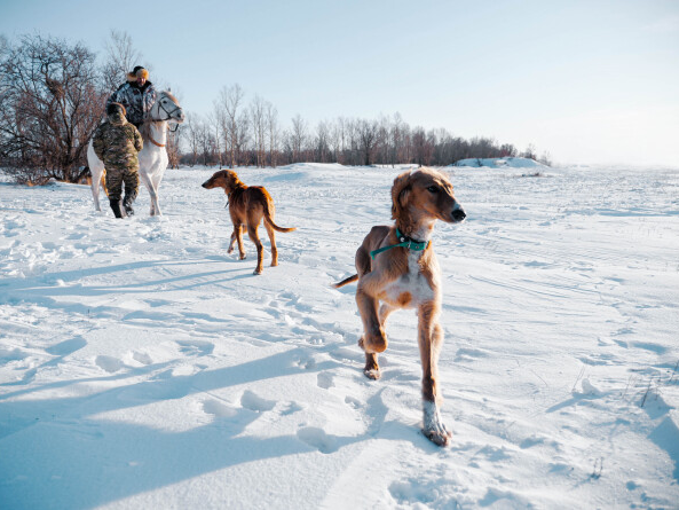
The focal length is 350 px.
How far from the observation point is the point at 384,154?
61.1m

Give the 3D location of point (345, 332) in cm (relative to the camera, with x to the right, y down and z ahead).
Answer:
(5, 71, 325)

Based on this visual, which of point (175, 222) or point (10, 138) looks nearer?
point (175, 222)

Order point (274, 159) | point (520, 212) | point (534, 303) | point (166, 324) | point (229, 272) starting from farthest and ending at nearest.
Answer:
point (274, 159) > point (520, 212) > point (229, 272) > point (534, 303) > point (166, 324)

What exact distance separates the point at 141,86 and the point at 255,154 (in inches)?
1900

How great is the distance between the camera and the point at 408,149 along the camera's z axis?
64036 millimetres

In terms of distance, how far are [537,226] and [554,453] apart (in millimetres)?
8212

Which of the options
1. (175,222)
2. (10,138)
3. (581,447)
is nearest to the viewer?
(581,447)

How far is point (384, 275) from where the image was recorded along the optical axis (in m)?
2.38

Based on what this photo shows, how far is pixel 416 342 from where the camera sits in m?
3.22

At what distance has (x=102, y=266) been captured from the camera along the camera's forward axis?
14.7 ft

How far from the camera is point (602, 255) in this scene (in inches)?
244

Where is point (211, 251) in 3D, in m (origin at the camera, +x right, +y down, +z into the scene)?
(-2.08, -0.06, 5.73)

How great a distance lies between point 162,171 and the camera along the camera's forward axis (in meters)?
7.93

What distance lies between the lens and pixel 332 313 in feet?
11.9

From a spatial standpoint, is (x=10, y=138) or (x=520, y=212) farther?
(x=10, y=138)

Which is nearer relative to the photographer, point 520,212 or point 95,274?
point 95,274

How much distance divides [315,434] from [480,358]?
63.3 inches

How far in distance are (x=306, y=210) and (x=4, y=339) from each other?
925 cm

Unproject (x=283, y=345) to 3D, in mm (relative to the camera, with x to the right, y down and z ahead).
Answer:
(-459, 741, 2896)

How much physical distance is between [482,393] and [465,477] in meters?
0.83

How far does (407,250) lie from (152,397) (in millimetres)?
1785

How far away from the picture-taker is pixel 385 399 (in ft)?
7.62
